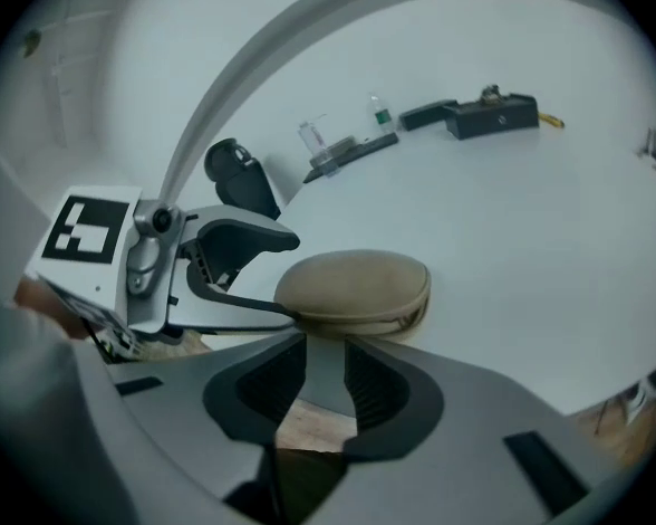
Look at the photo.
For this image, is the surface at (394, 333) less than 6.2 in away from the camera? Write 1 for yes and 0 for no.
1
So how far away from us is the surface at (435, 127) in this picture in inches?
about 17.4 in
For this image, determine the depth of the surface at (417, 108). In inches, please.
about 20.5 in
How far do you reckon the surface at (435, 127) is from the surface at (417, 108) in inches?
about 7.9 in
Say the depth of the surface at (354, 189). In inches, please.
about 16.0 in
